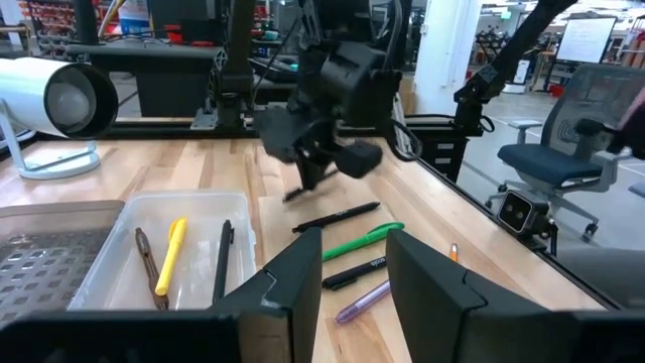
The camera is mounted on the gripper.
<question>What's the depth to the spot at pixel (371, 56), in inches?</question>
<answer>12.0 in</answer>
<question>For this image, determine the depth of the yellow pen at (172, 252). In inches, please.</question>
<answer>13.1 in</answer>
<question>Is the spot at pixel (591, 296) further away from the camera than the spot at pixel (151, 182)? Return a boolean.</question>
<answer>false</answer>
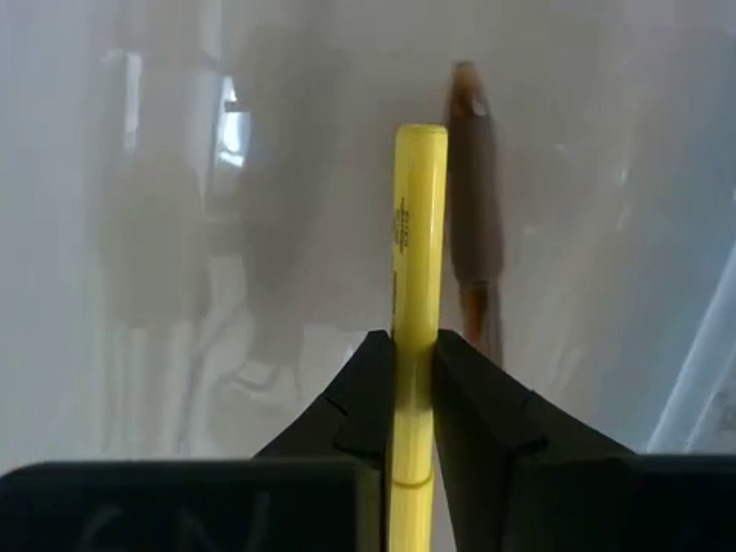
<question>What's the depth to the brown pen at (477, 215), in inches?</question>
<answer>4.8 in</answer>
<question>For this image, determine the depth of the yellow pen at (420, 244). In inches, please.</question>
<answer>3.6 in</answer>
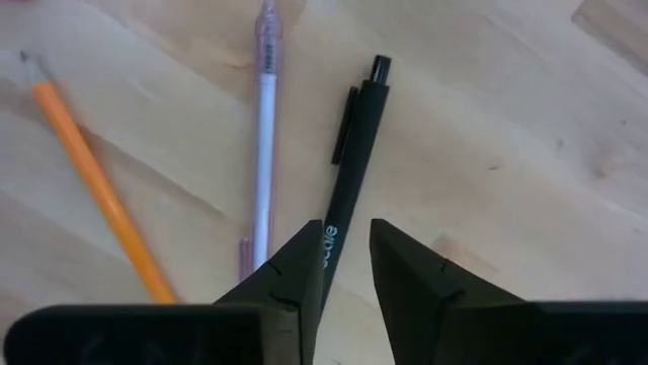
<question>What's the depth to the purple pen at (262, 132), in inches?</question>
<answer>5.1 in</answer>
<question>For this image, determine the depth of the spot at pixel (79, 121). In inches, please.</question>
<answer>5.9 in</answer>
